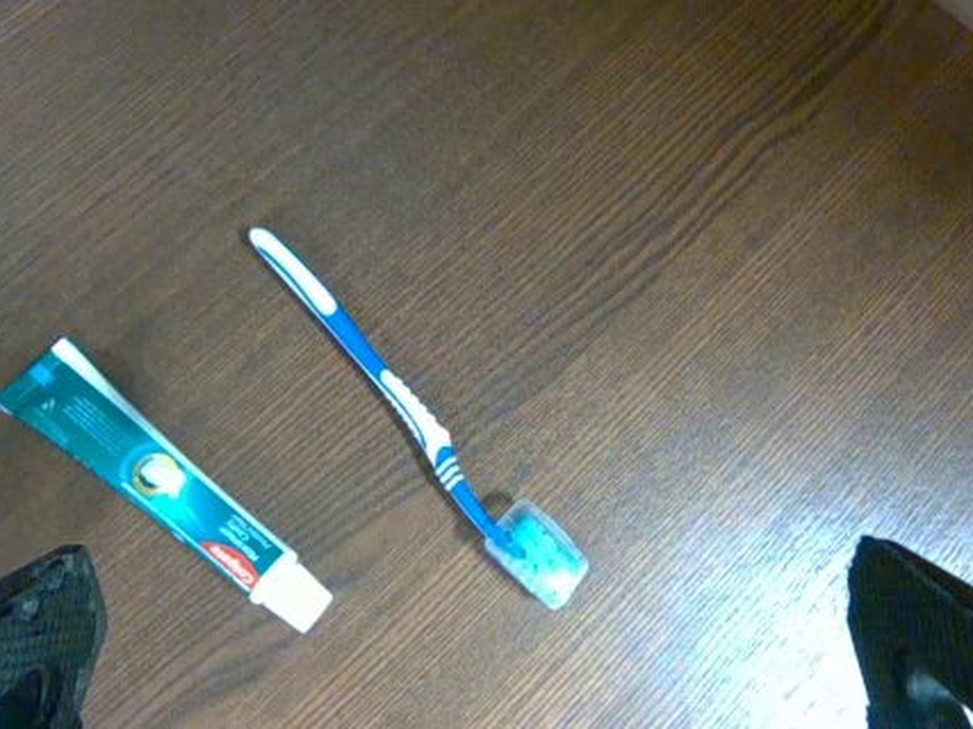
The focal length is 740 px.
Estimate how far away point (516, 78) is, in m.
0.337
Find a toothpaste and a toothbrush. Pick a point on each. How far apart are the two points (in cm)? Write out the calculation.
Toothpaste: at (62, 397), depth ≈ 27.6 cm
Toothbrush: at (529, 543), depth ≈ 27.1 cm
Gap across the image ≈ 18.3 cm
Depth gap = 27.6 - 27.1 = 0.5 cm
Distance = sqrt(gap across the image^2 + depth gap^2) = sqrt(18.3^2 + 0.5^2) = 18.3 cm
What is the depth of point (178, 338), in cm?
29.7
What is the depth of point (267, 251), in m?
0.297
